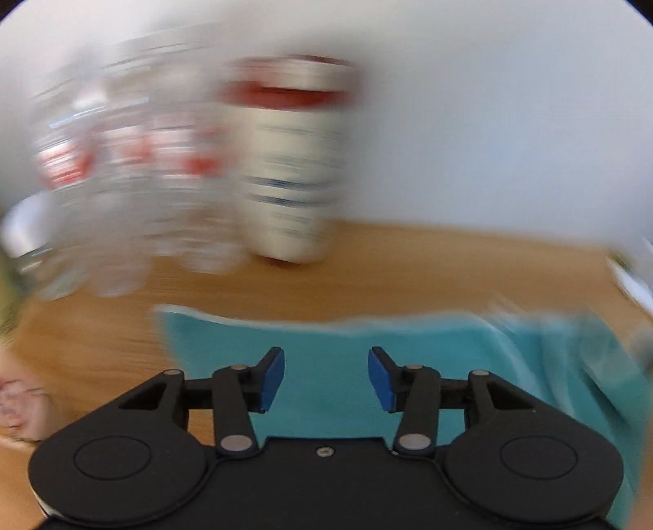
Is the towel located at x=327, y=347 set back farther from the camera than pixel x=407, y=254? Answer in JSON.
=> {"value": false}
